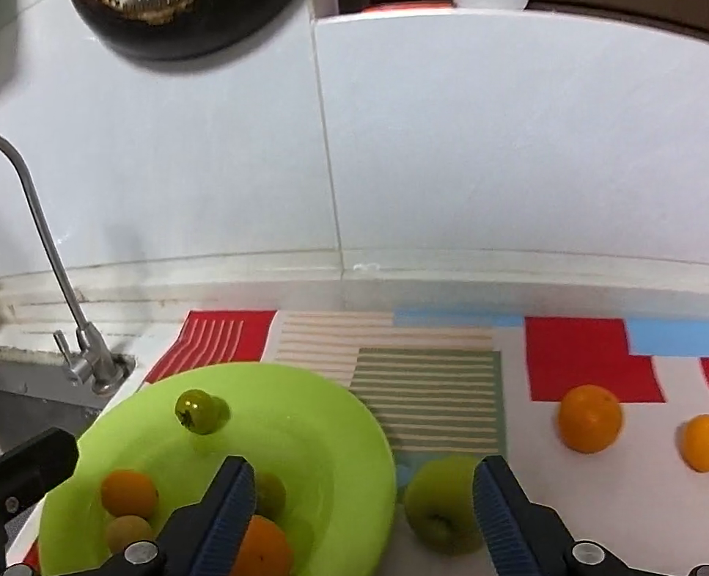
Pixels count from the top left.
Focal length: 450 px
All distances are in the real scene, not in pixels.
Q: Distance from pixel (144, 157) to pixel (53, 359)?
A: around 24.6 cm
Q: Which has the larger distance to the camera, pixel (683, 434) or pixel (272, 87)?
A: pixel (272, 87)
Q: What distance separates pixel (539, 341) from the camera?
A: around 31.9 cm
